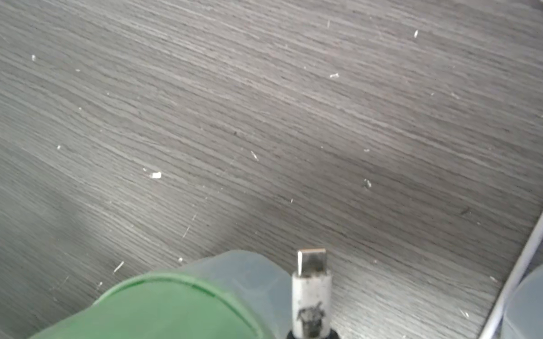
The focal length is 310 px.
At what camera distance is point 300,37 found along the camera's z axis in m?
0.16

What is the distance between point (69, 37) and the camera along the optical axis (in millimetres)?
216

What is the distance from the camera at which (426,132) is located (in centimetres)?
13.6

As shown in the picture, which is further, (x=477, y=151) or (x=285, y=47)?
(x=285, y=47)

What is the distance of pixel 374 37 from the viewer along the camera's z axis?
145 mm

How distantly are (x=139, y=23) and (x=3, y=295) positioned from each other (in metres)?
0.19

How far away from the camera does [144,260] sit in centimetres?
19.4

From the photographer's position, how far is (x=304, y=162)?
0.520ft

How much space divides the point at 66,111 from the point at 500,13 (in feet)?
0.82

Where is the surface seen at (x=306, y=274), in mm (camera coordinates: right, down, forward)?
(10, 26, 80)

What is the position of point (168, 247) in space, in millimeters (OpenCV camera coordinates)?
(-57, 42, 188)

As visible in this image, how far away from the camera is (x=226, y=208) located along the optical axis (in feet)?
0.57

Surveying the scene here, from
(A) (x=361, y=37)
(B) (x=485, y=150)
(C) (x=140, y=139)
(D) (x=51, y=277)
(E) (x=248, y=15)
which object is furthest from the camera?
(D) (x=51, y=277)

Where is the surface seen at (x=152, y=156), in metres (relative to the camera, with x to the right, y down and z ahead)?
(-0.068, -0.007, 0.193)

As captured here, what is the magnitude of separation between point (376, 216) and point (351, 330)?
55mm

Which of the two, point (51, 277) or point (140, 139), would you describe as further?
point (51, 277)

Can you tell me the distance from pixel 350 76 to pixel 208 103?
0.08 metres

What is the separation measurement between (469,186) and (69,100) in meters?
0.24

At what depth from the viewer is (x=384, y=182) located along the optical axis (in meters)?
0.14

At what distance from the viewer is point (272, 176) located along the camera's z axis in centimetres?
16.5

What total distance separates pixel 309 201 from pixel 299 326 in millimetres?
81

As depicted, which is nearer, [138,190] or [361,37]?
[361,37]

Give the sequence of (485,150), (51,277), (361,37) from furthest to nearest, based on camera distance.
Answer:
(51,277), (361,37), (485,150)
